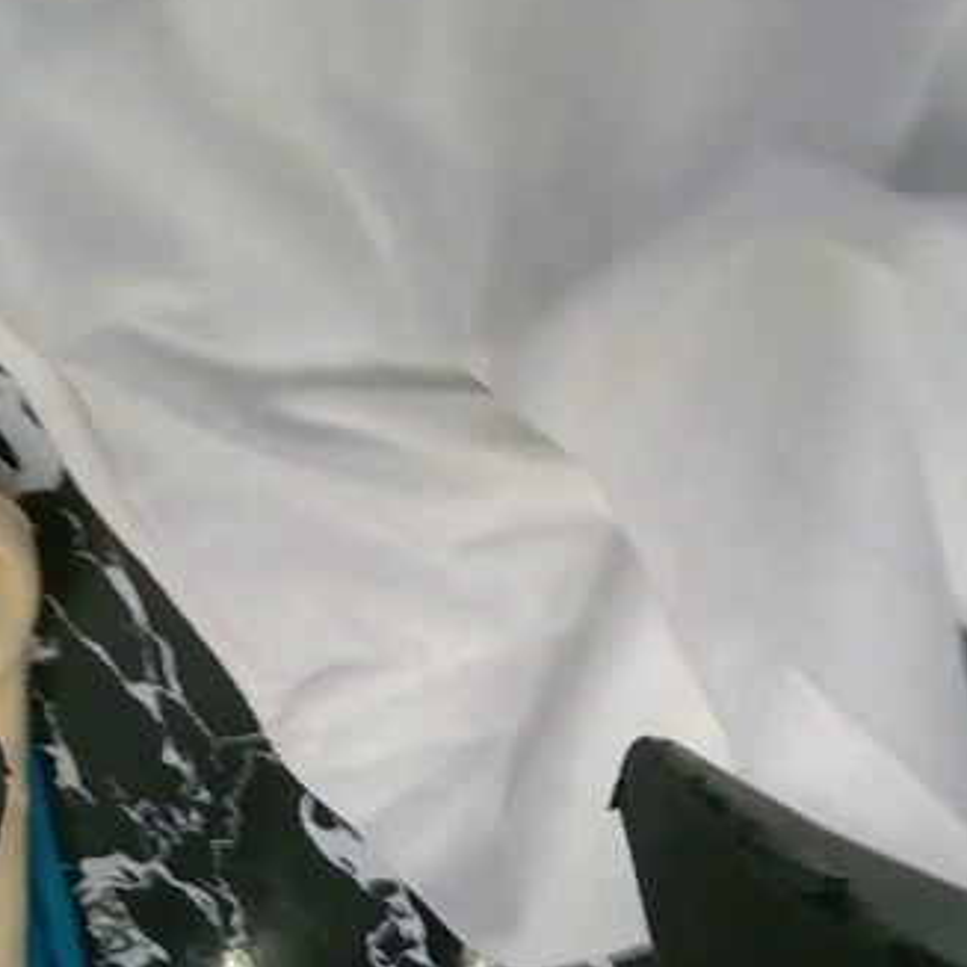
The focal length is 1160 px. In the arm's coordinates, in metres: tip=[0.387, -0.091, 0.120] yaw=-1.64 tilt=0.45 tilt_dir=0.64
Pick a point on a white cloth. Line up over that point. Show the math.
White cloth: pixel (436, 252)
Spot straight below the gripper: (481, 445)
Offset right in the image ≈ -0.012 m
Offset up in the image ≈ 0.038 m
Image right, in the arm's axes = (cos(yaw), sin(yaw)) = (cos(-1.64), sin(-1.64)) = (-0.069, -0.998)
Image up, in the arm's axes = (-sin(yaw), cos(yaw)) = (0.998, -0.069)
Move = offset right * image right + offset up * image up = -0.012 * (-0.069, -0.998) + 0.038 * (0.998, -0.069) = (0.039, 0.009) m
Target = tip + move = (0.387, -0.091) + (0.039, 0.009) = (0.426, -0.082) m
Distance to move = sqrt(0.039^2 + 0.009^2) = 0.040 m
Already lined up (within 0.02 m)? 0.040 >= 0.02, so no
